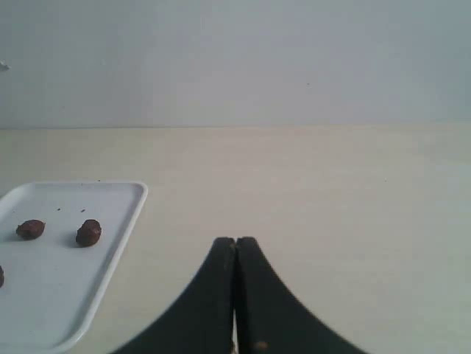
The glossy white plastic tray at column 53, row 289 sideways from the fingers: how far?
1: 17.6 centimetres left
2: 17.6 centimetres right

1

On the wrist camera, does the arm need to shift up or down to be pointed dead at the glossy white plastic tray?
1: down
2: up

1

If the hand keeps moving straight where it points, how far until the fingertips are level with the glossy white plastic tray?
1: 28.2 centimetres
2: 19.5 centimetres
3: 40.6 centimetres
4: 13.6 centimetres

2

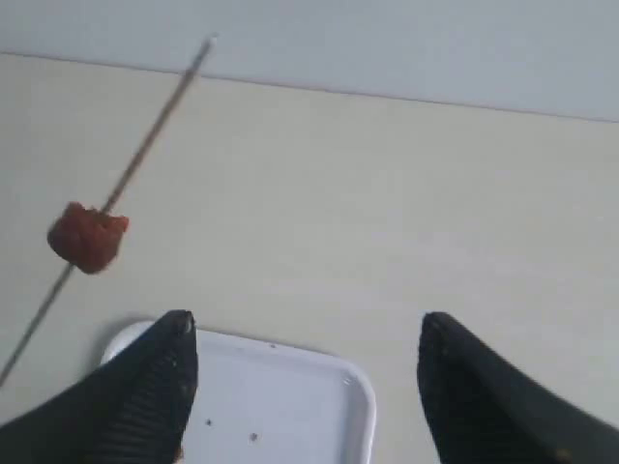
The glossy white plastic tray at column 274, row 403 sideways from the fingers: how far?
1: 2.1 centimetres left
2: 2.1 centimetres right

1

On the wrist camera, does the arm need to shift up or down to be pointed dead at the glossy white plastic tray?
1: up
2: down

2

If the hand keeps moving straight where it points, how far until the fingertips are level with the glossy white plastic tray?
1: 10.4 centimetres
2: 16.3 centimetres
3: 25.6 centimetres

2

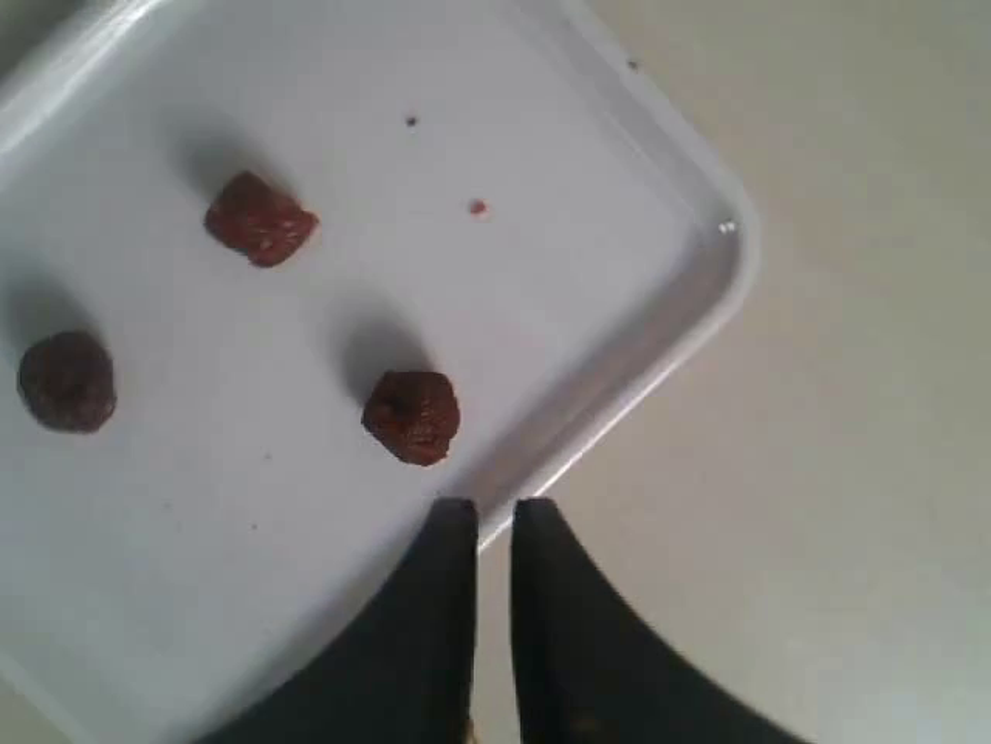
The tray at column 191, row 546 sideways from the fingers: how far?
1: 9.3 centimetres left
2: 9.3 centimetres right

1

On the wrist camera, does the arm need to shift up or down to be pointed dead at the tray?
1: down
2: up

1

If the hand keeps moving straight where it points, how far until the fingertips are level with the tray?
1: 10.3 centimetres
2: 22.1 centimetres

1

